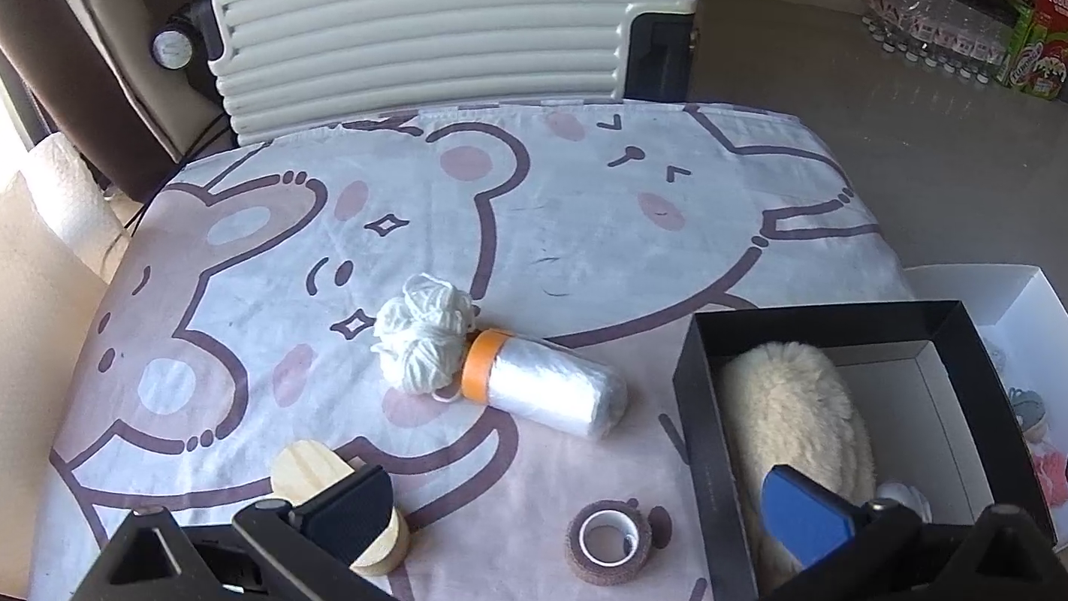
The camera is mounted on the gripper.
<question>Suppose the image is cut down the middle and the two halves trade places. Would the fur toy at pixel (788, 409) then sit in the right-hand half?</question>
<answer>no</answer>
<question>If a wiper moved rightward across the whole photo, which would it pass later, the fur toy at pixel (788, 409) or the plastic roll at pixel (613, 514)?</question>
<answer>the fur toy</answer>
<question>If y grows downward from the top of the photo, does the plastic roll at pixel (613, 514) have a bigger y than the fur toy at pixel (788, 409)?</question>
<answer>yes</answer>
